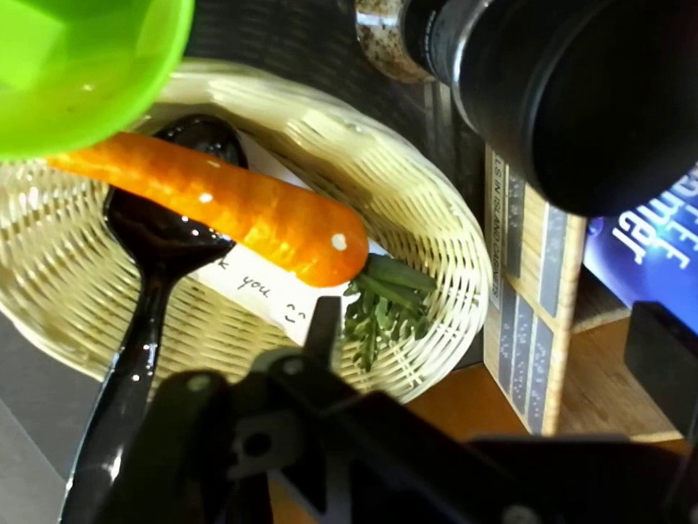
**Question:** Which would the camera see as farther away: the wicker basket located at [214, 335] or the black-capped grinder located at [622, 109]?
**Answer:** The wicker basket.

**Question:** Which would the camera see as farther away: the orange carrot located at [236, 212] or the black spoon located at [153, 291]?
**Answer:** The black spoon.

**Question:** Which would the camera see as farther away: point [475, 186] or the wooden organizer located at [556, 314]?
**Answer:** Point [475, 186].

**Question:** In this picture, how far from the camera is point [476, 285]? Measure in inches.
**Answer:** 10.9in.

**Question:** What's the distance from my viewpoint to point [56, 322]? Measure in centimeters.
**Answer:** 23.3cm.

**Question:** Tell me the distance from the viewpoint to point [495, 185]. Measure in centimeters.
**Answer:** 28.5cm.

